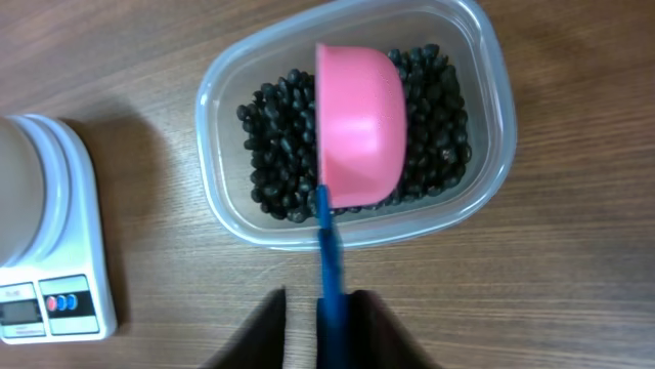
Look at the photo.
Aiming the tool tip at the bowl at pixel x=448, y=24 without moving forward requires 2.3 in right and 3.0 in up.
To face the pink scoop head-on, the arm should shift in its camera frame up.
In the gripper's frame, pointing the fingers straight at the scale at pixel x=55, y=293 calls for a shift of 9.9 in left and 5.9 in down.
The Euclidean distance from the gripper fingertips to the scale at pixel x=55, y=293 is 13.1 in.
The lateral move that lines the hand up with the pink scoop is 0.6 in right.
